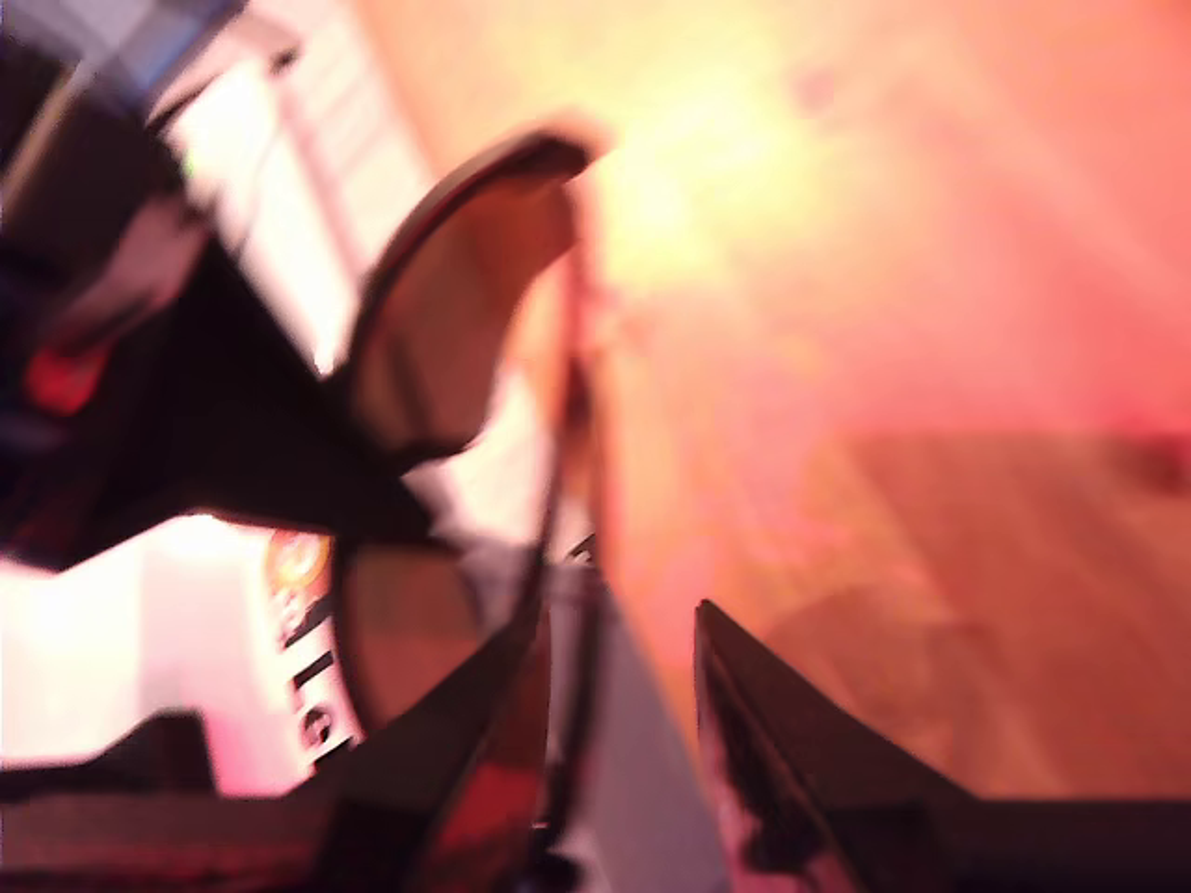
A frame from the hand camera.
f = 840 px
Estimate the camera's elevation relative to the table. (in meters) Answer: Around 0.242 m
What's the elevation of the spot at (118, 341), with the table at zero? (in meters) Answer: Around 0.182 m
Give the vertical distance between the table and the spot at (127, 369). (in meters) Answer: Around 0.180 m
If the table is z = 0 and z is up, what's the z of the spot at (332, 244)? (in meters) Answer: Around 0.000 m
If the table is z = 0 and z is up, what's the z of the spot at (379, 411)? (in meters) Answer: Around 0.123 m
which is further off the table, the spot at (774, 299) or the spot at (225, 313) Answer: The spot at (225, 313)
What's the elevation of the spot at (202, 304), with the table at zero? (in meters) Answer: Around 0.162 m
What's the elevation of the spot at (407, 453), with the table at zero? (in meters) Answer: Around 0.113 m
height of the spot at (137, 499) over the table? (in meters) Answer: Around 0.170 m
